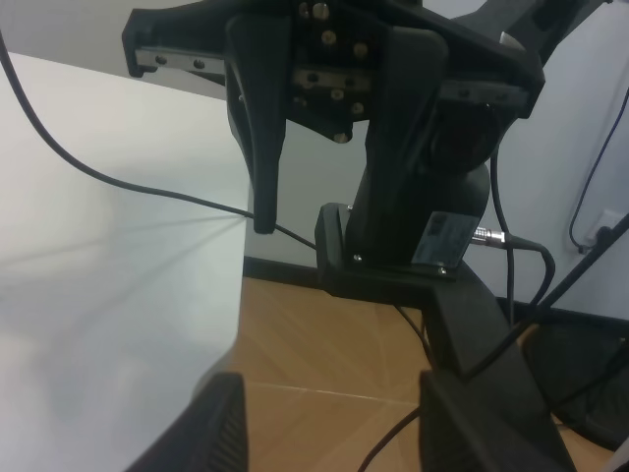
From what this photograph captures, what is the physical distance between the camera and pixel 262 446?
108.4 cm

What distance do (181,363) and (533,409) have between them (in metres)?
0.194

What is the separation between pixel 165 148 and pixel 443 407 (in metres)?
0.466

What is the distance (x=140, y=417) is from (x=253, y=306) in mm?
1078

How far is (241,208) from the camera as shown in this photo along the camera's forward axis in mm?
488

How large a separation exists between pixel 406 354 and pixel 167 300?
3.610ft

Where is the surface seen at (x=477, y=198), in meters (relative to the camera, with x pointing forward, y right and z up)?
(0.362, 0.095, 0.025)

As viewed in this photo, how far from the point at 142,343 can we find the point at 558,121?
3.530ft

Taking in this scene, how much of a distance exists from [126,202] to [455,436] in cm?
39.1

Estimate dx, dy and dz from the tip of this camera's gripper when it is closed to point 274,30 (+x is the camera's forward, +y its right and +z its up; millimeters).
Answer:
(89, -19, 104)

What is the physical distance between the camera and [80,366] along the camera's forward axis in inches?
12.60

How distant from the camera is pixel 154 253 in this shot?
408mm

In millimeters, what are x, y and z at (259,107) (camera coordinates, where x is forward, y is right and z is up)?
(218, -22, 48)

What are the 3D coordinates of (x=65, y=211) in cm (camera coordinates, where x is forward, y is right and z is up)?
(41.9, -17.7, 1.9)

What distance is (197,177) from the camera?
508 millimetres

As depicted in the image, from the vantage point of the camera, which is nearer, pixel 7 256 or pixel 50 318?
pixel 50 318

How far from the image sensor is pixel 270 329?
1.338m

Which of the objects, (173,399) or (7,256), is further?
(7,256)

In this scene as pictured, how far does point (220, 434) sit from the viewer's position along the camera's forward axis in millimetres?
100

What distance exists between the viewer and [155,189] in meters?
0.475

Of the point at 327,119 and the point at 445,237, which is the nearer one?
the point at 327,119

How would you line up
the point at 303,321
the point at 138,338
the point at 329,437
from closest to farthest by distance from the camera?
the point at 138,338 < the point at 329,437 < the point at 303,321

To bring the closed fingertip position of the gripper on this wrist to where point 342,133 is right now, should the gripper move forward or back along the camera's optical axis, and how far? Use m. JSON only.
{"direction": "forward", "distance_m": 0.133}

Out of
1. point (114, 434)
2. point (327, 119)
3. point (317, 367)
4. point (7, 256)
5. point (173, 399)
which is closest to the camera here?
point (327, 119)

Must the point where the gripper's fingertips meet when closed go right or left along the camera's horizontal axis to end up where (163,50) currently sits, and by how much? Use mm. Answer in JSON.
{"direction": "left", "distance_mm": 65}

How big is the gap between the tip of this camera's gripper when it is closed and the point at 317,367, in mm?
1199

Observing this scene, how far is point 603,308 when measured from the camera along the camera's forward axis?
167.2cm
